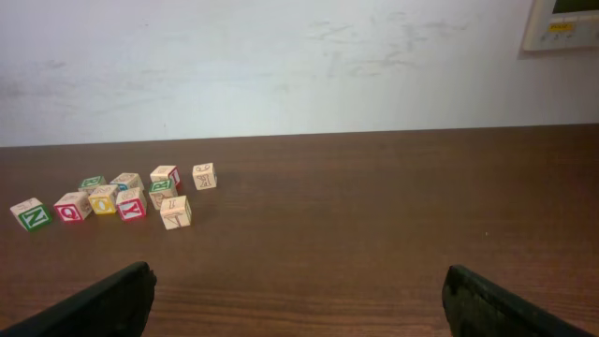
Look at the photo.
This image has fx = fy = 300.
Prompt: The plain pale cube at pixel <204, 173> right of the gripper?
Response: No.

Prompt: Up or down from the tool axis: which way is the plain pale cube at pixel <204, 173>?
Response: Down.

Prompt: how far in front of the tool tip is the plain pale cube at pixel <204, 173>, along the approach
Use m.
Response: 0.341 metres forward.

